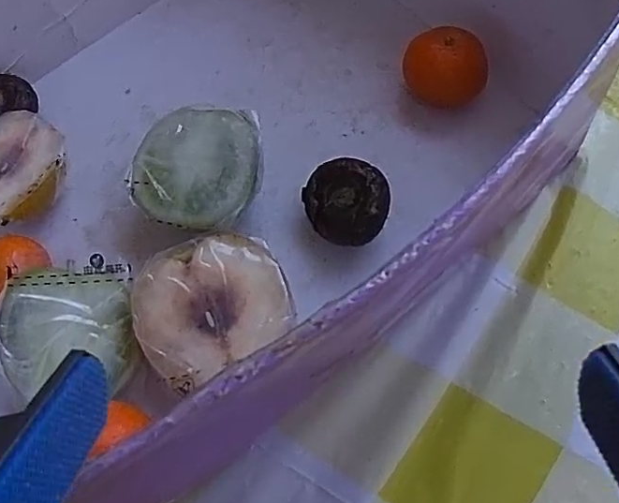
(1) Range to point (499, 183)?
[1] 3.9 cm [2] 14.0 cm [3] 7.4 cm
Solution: 2
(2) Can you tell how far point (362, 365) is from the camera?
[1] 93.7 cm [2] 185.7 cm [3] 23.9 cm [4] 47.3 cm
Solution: 3
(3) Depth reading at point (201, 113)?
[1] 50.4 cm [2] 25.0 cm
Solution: 2
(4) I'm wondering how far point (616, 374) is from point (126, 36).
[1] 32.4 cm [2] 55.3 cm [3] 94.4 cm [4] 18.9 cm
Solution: 1
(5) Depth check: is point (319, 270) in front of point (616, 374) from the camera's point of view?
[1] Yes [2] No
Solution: 2
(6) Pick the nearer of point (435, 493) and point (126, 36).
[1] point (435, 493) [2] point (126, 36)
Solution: 1
